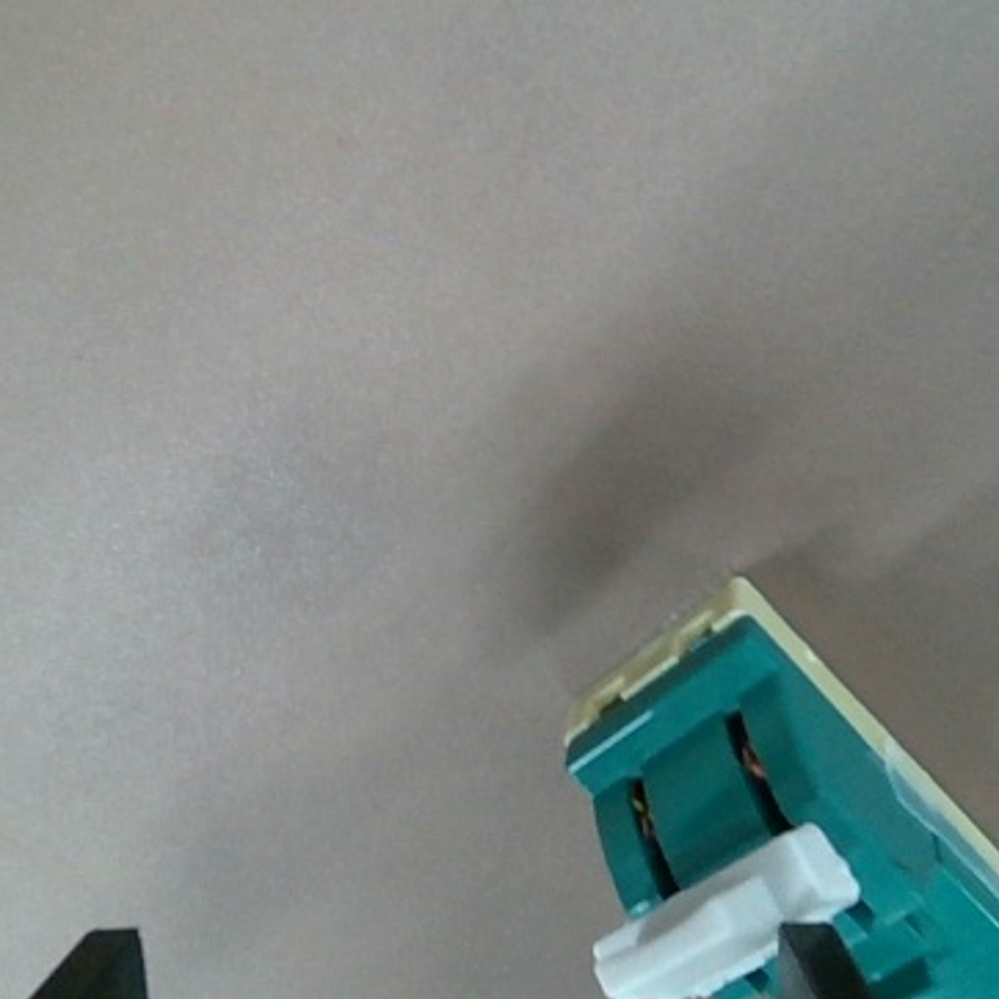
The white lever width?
About 1.5 cm
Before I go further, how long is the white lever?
About 4.3 cm
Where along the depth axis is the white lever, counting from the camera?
About 15.9 cm
